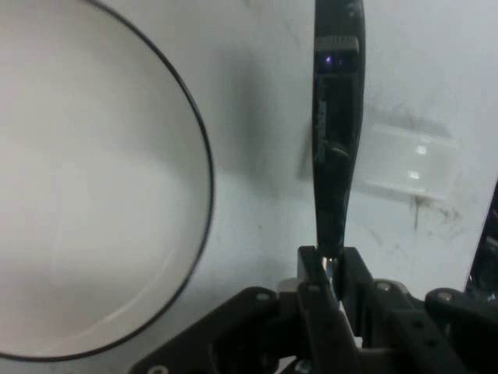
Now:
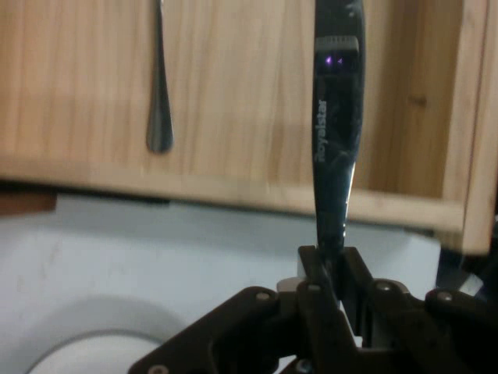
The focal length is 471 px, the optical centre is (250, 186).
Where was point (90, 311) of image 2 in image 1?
out of view
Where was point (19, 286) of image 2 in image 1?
out of view
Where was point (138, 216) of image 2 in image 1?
out of view
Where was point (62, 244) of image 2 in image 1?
out of view
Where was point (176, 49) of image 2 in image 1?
out of view
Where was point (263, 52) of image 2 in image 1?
out of view
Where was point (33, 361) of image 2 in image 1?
out of view
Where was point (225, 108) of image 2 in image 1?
out of view
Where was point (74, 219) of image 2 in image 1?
out of view
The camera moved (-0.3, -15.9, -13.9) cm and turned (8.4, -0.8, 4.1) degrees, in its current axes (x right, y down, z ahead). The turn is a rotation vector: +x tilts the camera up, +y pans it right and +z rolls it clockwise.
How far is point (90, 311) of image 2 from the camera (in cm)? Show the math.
Same point in image 1: out of view, so can't triangulate
Estimated depth ~ 39.9 cm
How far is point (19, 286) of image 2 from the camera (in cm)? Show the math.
Same point in image 1: out of view, so can't triangulate
Estimated depth ~ 39.8 cm
